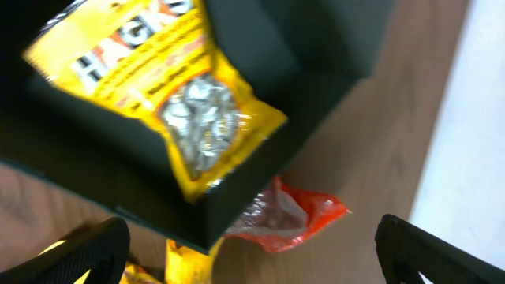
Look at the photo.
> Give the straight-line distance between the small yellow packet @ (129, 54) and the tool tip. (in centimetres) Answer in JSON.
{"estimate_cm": 13.5}
